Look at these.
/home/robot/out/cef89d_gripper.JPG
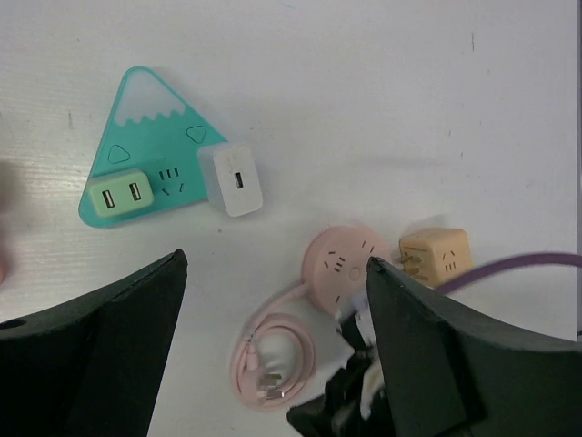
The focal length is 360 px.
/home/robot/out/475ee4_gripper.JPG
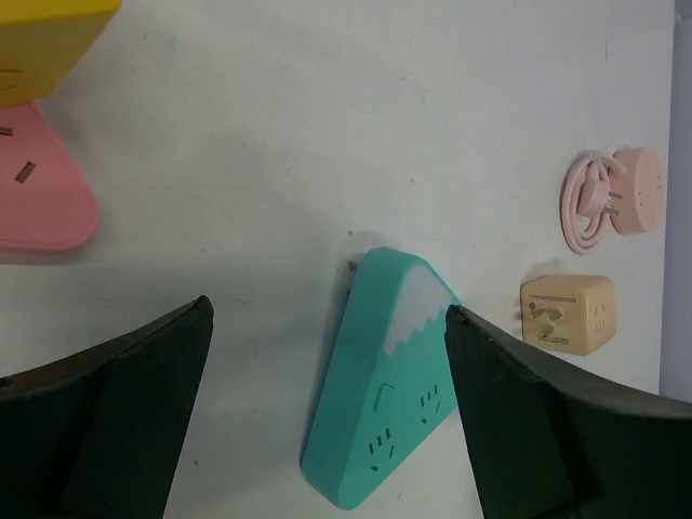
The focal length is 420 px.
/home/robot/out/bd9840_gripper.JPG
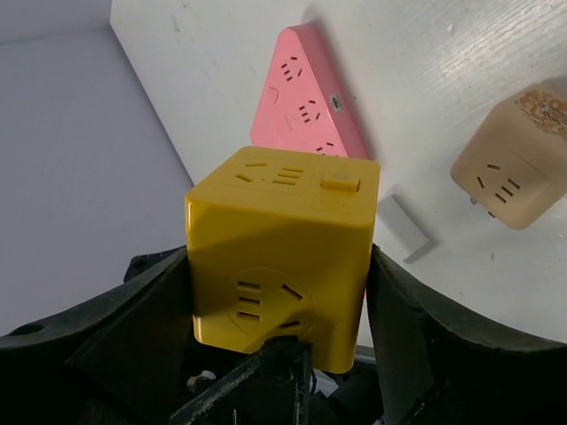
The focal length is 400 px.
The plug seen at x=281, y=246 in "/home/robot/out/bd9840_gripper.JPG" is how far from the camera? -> 11.8 cm
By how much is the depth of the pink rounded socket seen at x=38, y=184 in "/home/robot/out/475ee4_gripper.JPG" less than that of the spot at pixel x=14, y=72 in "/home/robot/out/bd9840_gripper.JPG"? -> 58.2 cm
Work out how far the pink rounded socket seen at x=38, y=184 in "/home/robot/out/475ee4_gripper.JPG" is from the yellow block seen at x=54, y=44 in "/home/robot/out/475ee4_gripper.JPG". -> 5.1 cm
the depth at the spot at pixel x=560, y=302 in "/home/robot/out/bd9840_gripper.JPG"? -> 28.3 cm
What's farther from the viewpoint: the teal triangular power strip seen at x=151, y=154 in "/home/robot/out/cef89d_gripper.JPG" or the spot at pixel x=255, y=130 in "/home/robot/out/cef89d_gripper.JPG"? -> the spot at pixel x=255, y=130 in "/home/robot/out/cef89d_gripper.JPG"
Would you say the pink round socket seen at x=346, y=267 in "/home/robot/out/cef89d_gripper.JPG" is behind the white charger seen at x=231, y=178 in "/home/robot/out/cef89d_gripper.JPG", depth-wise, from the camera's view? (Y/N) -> Y
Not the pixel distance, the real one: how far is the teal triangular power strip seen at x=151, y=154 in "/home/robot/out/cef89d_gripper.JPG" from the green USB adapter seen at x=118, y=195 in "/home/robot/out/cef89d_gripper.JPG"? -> 5.8 cm
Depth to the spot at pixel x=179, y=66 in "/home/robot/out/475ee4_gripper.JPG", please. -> 18.6 cm
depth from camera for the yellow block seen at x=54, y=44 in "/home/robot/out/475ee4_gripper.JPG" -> 9.8 cm
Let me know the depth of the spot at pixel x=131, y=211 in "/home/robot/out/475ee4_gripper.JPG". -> 17.6 cm
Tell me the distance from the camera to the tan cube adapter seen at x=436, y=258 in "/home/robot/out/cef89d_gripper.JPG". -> 39.4 cm
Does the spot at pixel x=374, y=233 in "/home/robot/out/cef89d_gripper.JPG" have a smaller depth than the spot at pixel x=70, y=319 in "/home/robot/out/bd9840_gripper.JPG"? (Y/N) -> N
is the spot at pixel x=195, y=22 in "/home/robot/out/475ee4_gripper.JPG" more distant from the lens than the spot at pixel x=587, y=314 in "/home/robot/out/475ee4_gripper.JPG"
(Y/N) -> N
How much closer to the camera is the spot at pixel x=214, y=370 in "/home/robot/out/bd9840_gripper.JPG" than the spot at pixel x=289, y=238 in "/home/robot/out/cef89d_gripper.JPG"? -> 16.5 cm
